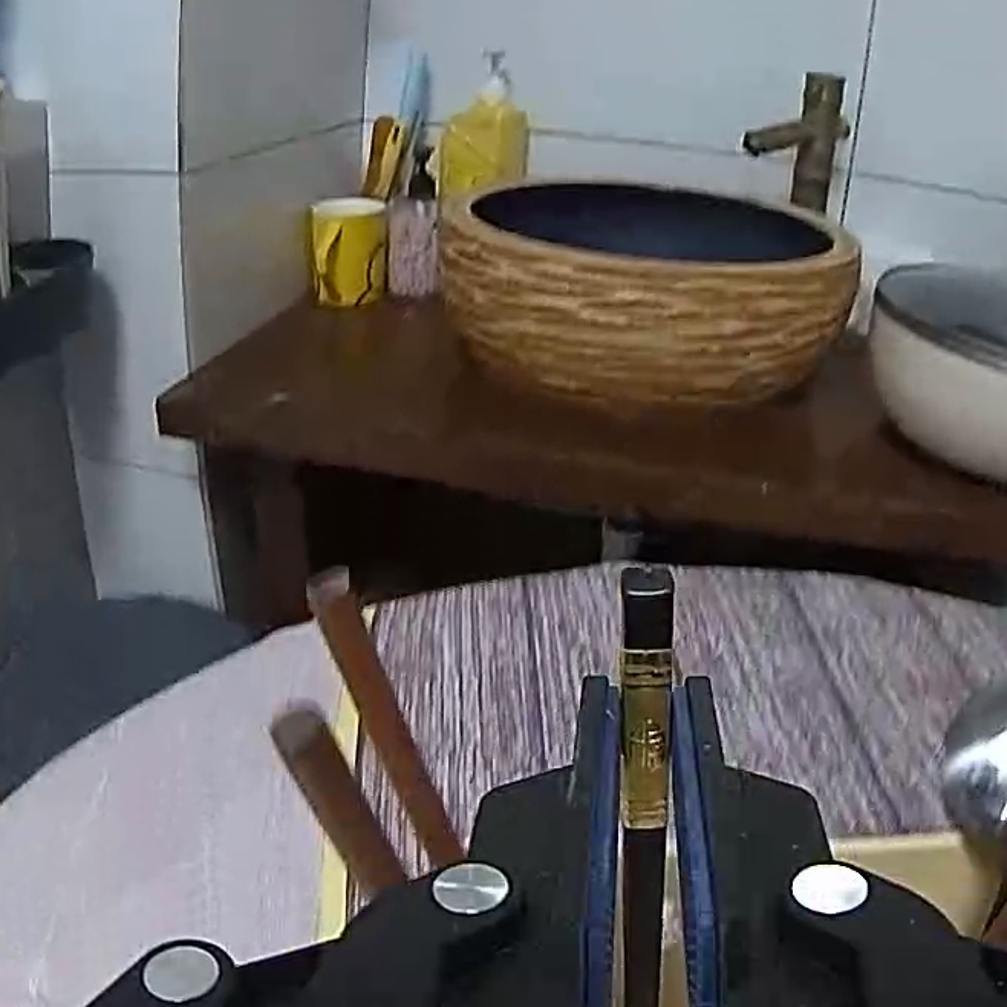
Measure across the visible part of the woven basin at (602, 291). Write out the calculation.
Physical size ≈ 33.9 cm
Edge pixels: (442, 274), (845, 319)
Size in the image = sqrt((845 - 442)^2 + (319 - 274)^2) = 406 px
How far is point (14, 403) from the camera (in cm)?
74.4
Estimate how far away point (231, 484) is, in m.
0.890
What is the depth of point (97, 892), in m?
0.310
